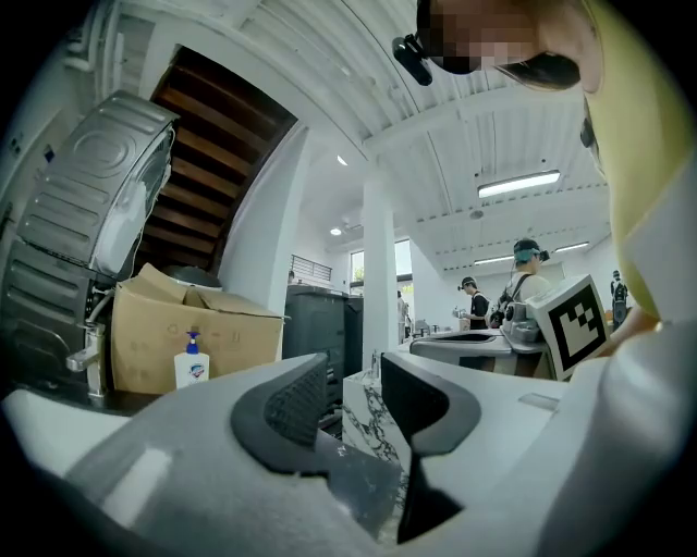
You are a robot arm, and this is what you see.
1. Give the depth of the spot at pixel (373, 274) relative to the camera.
146 cm
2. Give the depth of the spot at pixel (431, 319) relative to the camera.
567 cm
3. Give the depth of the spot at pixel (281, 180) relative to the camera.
111 cm
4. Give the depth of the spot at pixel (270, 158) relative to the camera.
161 cm
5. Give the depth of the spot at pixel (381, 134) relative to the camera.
135 cm
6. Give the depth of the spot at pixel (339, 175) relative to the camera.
440 cm
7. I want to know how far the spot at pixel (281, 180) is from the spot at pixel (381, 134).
112 cm
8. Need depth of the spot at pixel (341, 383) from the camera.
117 cm
